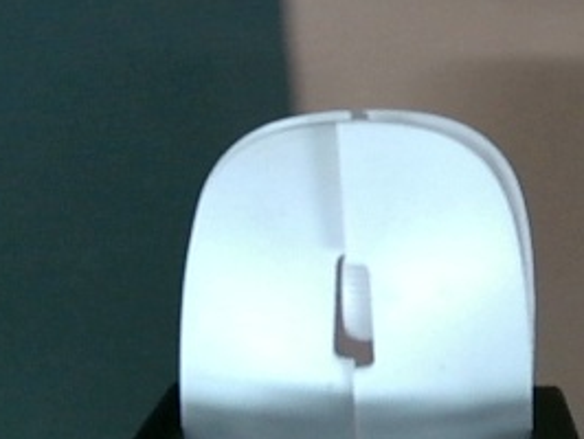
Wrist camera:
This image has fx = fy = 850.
How far back from the lens is the spot at pixel <479, 156> in centimeters? Answer: 13.2 centimeters.
How far back from the lens is the white mouse at pixel <358, 365> in centimeters? Answer: 13.9 centimeters.
How far back from the lens is the spot at pixel <457, 55> in centimeters? Answer: 21.0 centimeters.
How far back from the lens is the spot at pixel <93, 356> in centimeters? Answer: 26.2 centimeters.
